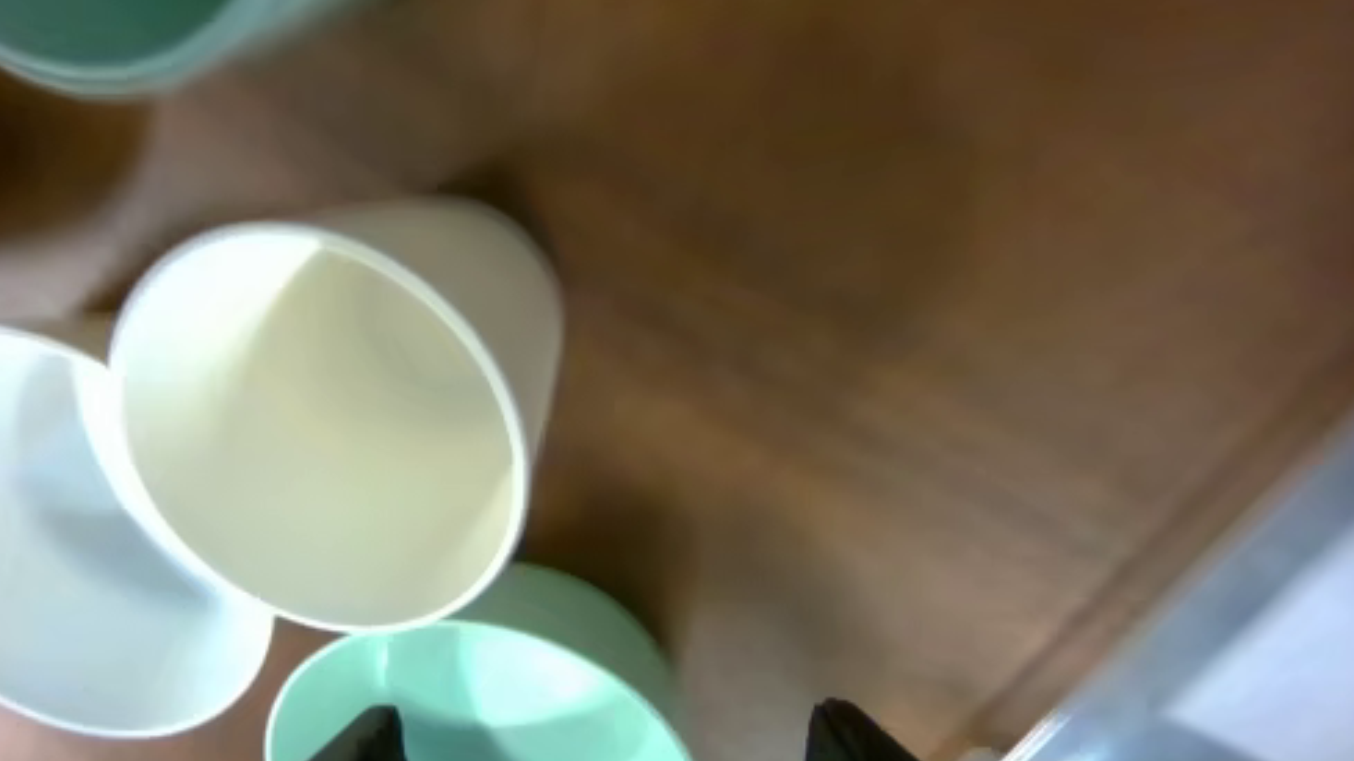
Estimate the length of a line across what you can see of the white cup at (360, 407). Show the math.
Real size ~ 7.4 cm
Opposite edges: (112, 352), (536, 446)
Apparent size = sqrt((536 - 112)**2 + (446 - 352)**2) = 434 px
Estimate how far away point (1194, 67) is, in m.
0.184
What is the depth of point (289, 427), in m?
0.201
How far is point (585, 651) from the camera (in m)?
0.217
